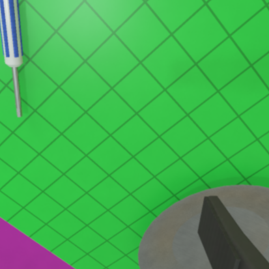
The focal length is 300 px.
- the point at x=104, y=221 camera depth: 400 millimeters
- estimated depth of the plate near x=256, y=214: 403 millimeters
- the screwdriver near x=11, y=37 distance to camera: 270 millimeters
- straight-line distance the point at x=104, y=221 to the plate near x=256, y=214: 195 millimeters
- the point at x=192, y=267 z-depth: 444 millimeters
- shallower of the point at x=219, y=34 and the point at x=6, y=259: the point at x=219, y=34
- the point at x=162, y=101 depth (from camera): 327 millimeters
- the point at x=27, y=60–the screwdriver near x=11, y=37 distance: 31 millimeters
